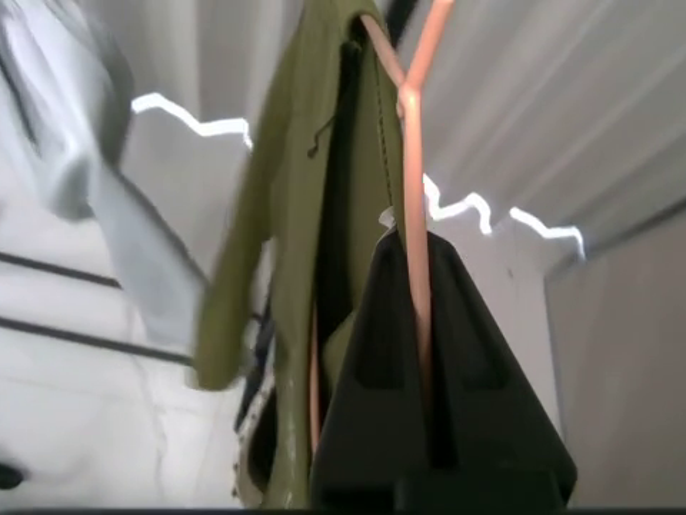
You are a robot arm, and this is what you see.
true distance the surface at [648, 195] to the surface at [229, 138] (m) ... 1.27
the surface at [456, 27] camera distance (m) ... 0.98
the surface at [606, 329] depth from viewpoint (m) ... 1.27
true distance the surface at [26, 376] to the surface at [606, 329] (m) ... 1.46
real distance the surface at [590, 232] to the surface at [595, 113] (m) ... 0.60
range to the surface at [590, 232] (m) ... 1.55
